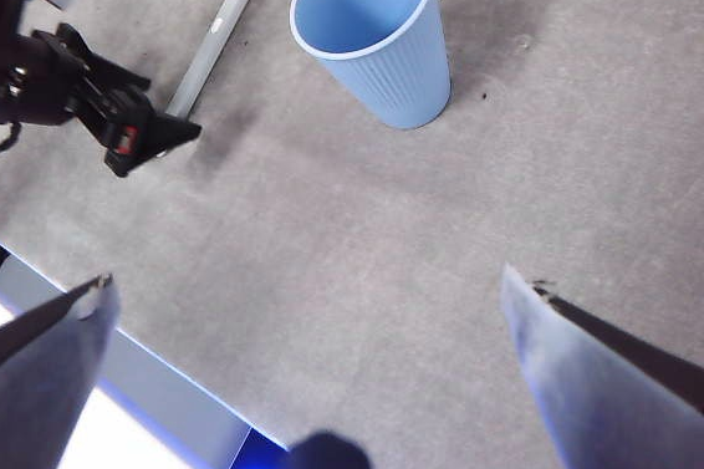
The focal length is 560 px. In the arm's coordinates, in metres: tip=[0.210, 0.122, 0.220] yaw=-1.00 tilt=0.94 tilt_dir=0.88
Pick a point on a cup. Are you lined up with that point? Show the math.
Cup: pixel (373, 27)
Going straight down, the gripper lands at: (458, 405)
Offset right in the picture ≈ -0.021 m
Offset up in the picture ≈ 0.228 m
Picture right, in the arm's axes = (cos(yaw), sin(yaw)) = (cos(-1.00), sin(-1.00)) = (0.540, -0.841)
Picture up, in the arm's axes = (-sin(yaw), cos(yaw)) = (0.841, 0.540)
Move = offset right * picture right + offset up * picture up = -0.021 * (0.540, -0.841) + 0.228 * (0.841, 0.540) = (0.180, 0.141) m
New position = tip + move = (0.210, 0.122) + (0.180, 0.141) = (0.390, 0.263) m
Length of the move = sqrt(0.180^2 + 0.141^2) = 0.229 m
Lined up (within 0.02 m)? 0.229 >= 0.02, so no
